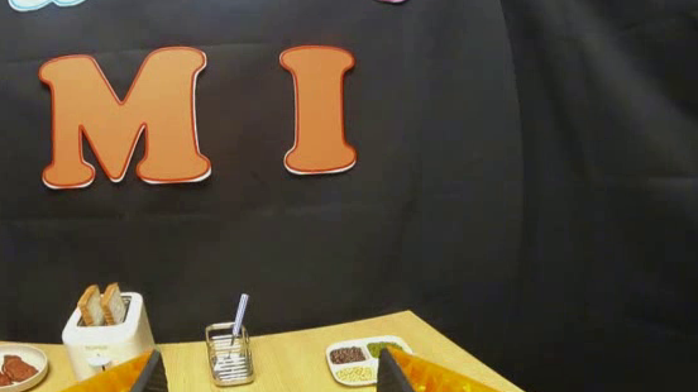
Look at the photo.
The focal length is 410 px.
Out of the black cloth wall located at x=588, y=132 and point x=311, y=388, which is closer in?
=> Point x=311, y=388
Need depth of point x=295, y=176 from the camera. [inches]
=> Approximately 31.2 in
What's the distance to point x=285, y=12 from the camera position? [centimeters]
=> Approximately 76.9 cm
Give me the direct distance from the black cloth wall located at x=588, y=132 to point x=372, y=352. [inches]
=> Approximately 27.0 in
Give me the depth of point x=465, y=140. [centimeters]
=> Approximately 90.7 cm
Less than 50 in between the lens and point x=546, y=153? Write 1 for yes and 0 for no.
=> 1
